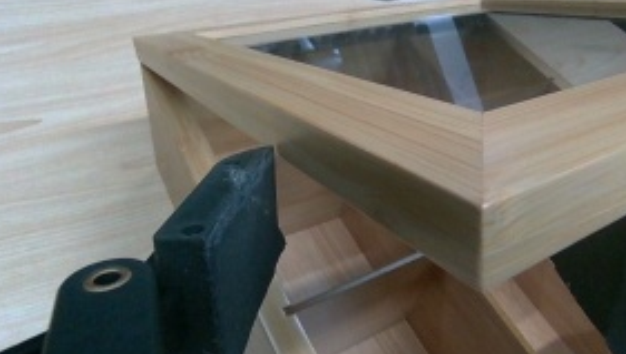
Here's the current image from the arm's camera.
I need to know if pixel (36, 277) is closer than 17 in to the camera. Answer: Yes.
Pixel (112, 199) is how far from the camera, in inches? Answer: About 11.0 in.
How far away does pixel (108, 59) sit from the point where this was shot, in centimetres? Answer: About 36.1 cm.
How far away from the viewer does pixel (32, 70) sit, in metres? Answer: About 0.344 m.
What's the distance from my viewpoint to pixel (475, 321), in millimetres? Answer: About 186 mm.
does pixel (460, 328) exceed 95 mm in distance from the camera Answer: Yes.
